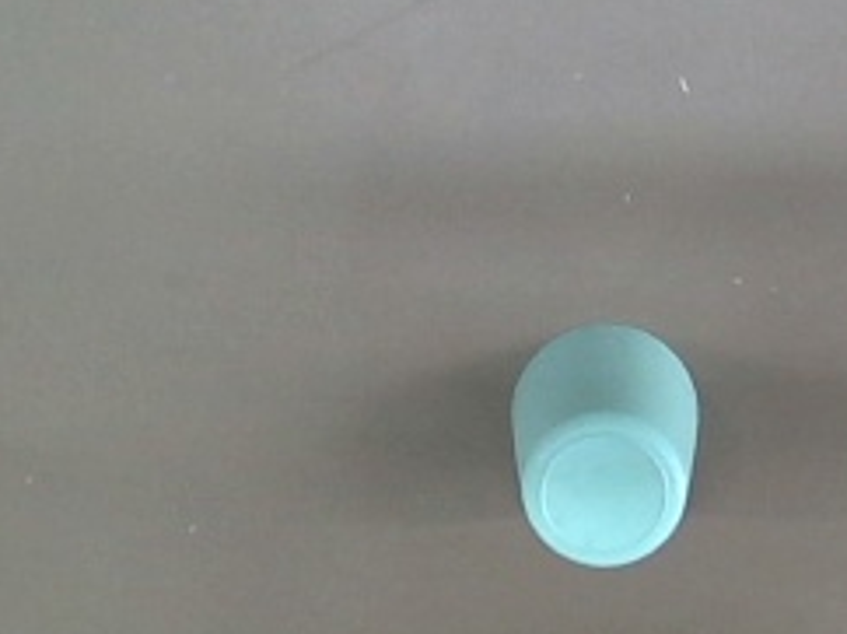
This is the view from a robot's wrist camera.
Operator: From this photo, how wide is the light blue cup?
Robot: A gripper closing on the light blue cup needs an opening of about 63 mm.
